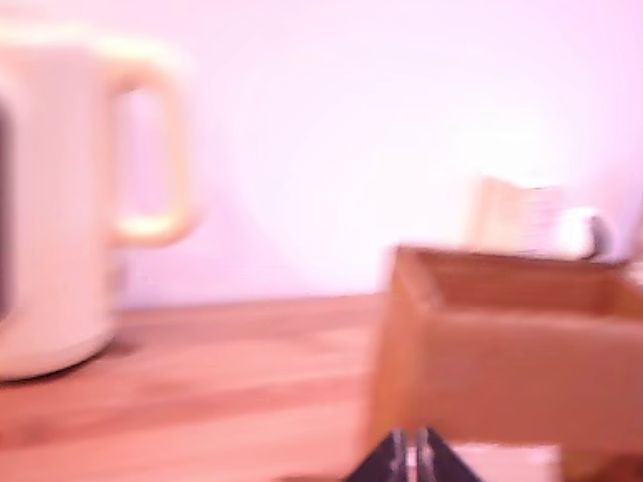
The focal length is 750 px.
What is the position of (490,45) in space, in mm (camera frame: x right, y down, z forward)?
(180, -207, 800)

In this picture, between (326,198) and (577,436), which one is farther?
(326,198)

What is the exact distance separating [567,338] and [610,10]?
2.064 feet

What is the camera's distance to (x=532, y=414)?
0.354 meters

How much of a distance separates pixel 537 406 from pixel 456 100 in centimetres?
51.3

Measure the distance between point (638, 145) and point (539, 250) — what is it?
0.213m

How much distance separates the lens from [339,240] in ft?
2.675

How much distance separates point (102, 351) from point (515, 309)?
0.353 m

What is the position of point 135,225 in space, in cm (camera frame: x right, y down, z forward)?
(-14.0, -1.1, 58.4)

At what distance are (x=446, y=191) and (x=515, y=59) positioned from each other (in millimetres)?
162

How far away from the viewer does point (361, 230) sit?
82.2cm

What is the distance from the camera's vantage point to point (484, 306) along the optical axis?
0.452 m

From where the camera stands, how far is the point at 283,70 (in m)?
0.717

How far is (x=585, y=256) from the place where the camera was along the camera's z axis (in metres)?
0.906

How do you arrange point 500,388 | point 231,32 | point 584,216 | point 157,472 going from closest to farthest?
point 500,388, point 157,472, point 231,32, point 584,216

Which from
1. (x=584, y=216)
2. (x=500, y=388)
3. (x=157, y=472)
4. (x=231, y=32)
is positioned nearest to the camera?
(x=500, y=388)

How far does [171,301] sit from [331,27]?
30.5 cm

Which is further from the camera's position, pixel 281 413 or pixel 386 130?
pixel 386 130

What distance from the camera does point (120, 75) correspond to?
54.1 cm

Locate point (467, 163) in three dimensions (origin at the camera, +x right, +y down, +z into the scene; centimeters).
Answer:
(16.6, -8.8, 84.9)

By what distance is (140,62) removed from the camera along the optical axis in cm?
54.5

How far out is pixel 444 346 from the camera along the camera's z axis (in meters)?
0.342

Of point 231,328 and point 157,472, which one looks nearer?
point 157,472
